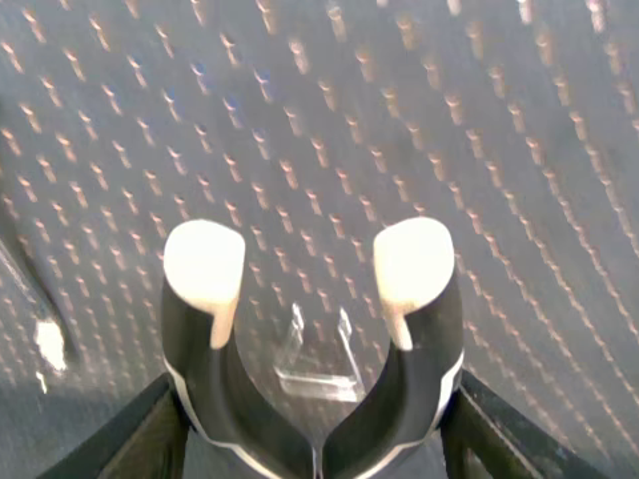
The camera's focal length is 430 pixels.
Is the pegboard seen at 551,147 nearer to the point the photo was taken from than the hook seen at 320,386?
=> yes
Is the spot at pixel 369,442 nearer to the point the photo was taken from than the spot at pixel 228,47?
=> yes
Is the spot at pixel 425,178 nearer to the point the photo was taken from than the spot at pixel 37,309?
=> yes
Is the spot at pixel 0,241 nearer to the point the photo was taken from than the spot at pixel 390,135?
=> no
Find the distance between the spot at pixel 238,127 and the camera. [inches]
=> Maybe 7.3 inches.
